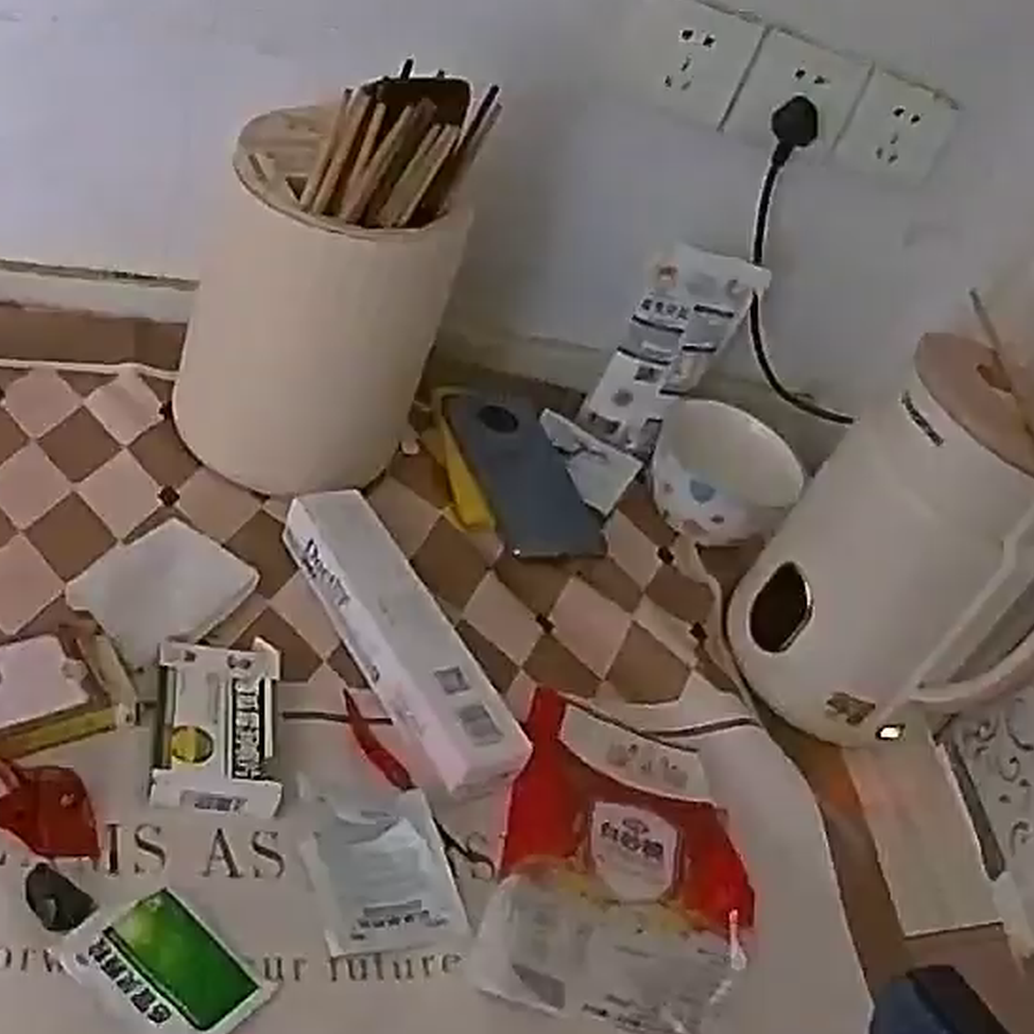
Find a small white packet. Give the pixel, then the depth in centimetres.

(388,883), 44.1 cm

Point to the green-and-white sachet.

(180,978)

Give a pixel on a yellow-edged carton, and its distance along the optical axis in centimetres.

(0,713), 42.8 cm

